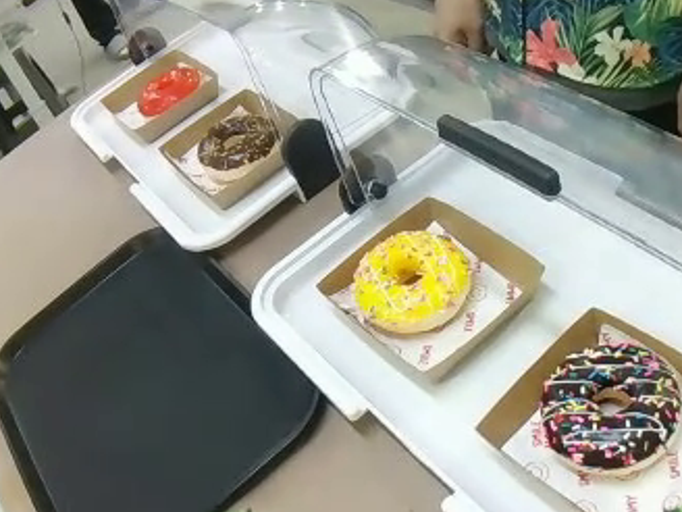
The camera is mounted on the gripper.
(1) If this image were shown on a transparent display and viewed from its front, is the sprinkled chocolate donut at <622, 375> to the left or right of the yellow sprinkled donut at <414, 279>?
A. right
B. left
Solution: A.
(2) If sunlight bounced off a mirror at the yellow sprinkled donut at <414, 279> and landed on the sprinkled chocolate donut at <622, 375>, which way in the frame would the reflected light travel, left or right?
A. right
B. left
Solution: A.
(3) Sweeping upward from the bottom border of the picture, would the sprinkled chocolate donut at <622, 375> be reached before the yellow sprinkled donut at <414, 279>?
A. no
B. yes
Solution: B.
